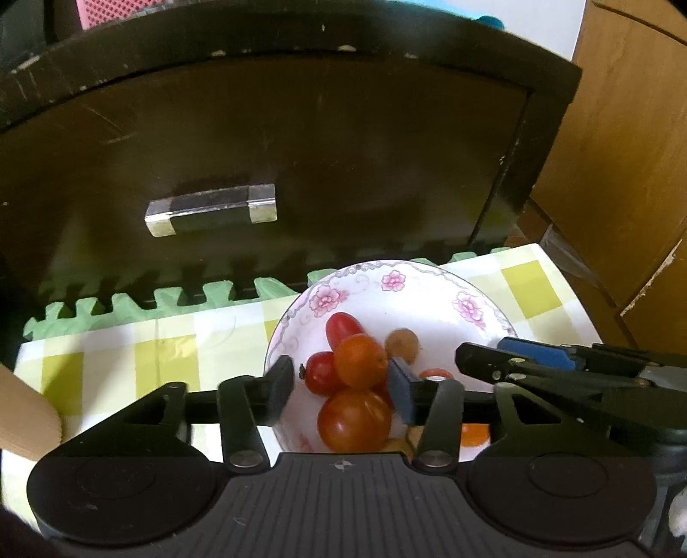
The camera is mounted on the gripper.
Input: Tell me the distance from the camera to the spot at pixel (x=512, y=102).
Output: 7.2 inches
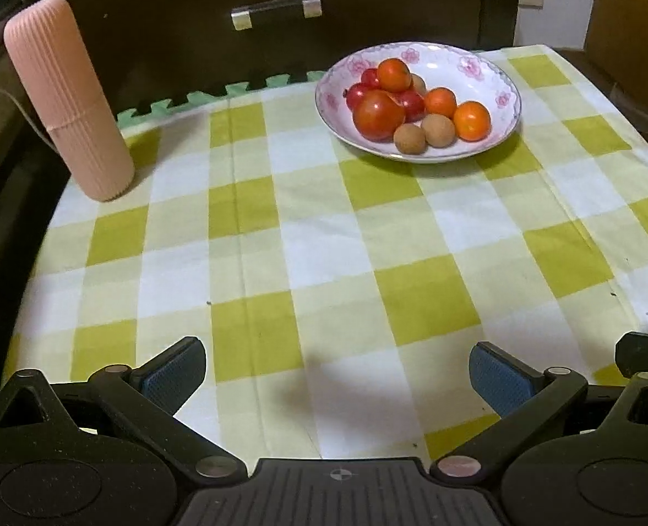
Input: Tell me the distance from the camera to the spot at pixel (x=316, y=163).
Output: 13.6 inches
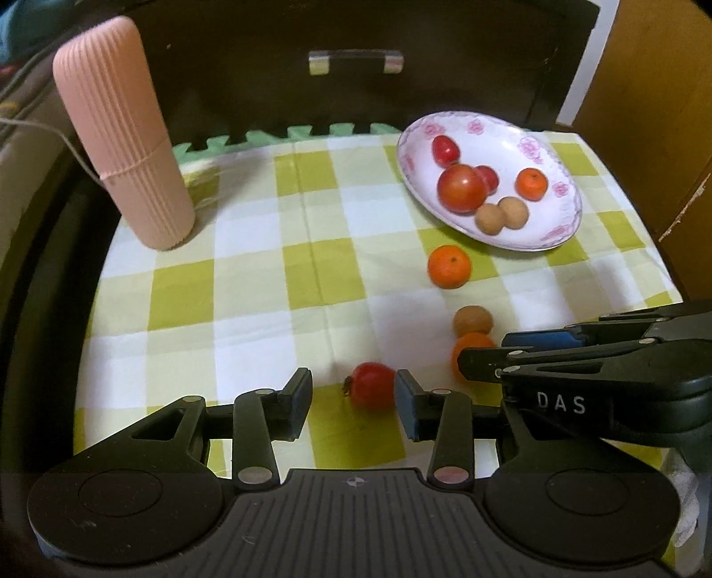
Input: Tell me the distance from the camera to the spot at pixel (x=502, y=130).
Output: 12.1 inches
